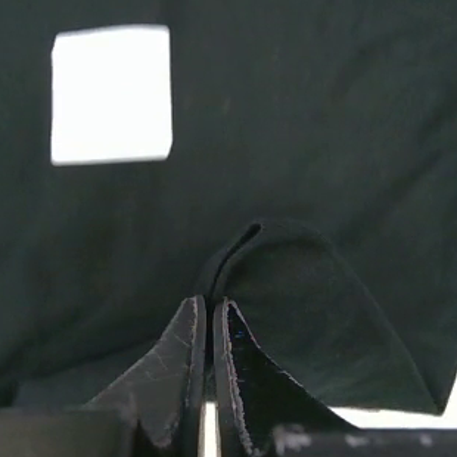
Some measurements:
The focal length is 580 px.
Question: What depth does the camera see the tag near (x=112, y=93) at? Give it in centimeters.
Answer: 24.0 centimeters

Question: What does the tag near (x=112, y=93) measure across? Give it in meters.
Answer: 0.049 meters

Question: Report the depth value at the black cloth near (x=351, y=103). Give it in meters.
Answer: 0.241 meters

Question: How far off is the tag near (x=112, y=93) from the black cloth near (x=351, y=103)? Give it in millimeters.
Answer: 99 millimeters

